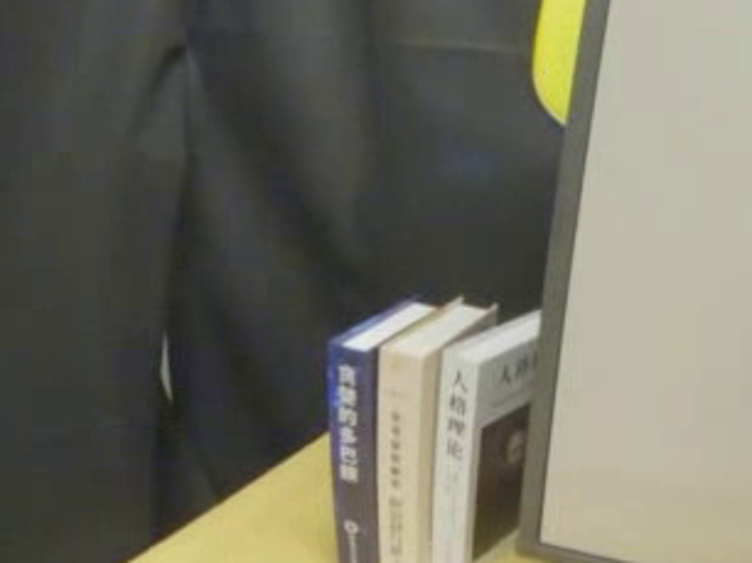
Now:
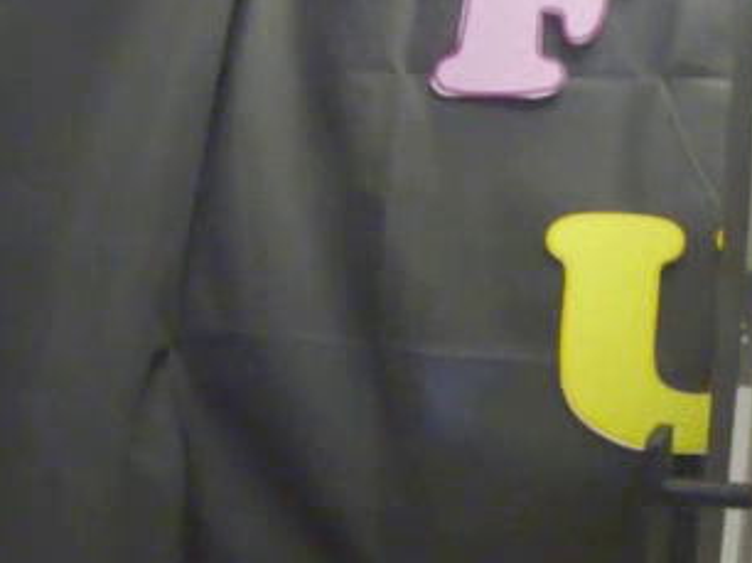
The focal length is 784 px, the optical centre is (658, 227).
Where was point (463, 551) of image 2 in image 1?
[430, 223]
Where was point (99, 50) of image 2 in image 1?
out of view
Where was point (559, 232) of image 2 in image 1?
out of view
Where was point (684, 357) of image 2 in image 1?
hidden
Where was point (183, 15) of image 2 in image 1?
out of view
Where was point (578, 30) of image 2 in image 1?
out of view
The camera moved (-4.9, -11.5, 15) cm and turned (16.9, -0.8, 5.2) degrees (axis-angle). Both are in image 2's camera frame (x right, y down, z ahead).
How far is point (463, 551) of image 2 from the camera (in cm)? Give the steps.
Match in image 1: (430, 223)
Lens distortion: too large to triangulate
Depth ≈ 83.9 cm
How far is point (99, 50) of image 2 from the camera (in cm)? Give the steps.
Match in image 1: out of view, so can't triangulate
Depth ≈ 81.6 cm
